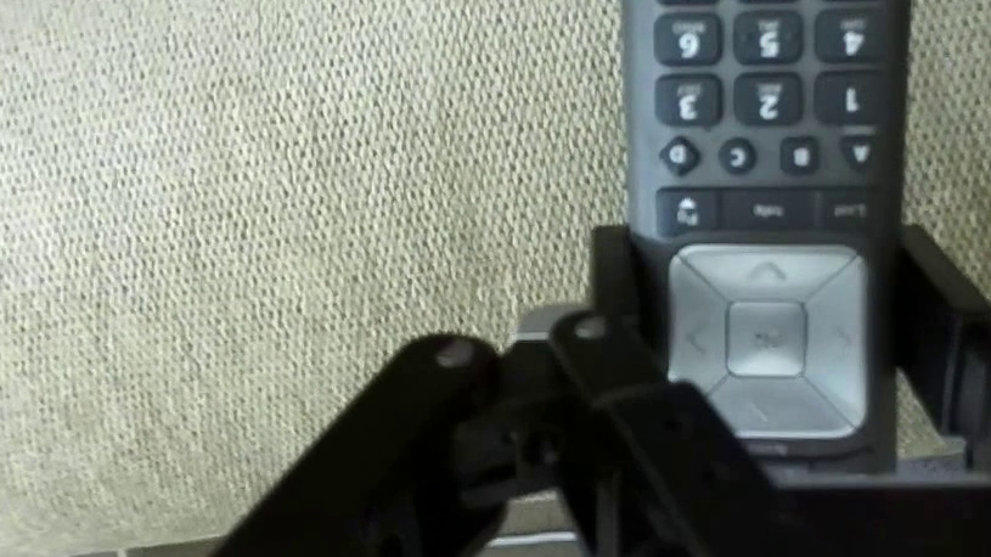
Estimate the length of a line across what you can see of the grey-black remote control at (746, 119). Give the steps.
Physical size ≈ 4.6 cm
Edge pixels: (626, 125), (904, 113)
Size in pixels = sqrt((904 - 626)^2 + (125 - 113)^2) = 278 px
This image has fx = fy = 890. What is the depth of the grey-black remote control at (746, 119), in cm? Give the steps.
Distance = focal length * physical size / size in pixels = 890 * 4.6 / 278 = 14.7 cm
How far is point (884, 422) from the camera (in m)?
0.154
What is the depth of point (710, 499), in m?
0.085
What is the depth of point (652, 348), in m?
0.156
